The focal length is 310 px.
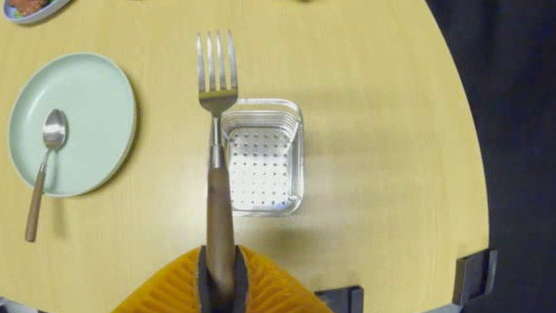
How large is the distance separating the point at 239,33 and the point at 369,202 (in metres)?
0.28

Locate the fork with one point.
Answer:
[216, 89]

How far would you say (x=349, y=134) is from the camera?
13.25 inches

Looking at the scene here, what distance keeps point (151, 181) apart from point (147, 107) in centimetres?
10.1

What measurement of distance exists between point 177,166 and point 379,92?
25.3 cm

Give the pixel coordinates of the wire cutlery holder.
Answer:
(264, 156)

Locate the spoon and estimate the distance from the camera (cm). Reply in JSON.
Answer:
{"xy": [45, 156], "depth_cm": 30.2}

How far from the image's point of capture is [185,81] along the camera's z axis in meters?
0.35

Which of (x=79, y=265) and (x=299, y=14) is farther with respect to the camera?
(x=299, y=14)

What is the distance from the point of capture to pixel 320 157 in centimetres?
33.0

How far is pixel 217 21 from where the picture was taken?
36.8 centimetres

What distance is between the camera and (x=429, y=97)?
0.35m

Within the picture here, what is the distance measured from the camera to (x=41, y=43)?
0.36 metres

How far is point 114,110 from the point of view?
33.3 centimetres

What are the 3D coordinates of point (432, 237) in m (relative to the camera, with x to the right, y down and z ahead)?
(0.179, 0.110, 0.312)

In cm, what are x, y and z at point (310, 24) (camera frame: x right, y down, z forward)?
(4.7, -19.3, 36.9)

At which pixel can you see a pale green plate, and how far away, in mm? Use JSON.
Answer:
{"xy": [97, 99], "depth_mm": 336}

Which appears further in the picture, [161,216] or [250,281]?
[161,216]

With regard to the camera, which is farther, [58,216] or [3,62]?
[3,62]

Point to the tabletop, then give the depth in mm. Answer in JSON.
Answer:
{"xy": [373, 79], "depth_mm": 352}

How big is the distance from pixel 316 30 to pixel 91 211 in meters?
0.38

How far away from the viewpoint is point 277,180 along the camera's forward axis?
12.58 inches
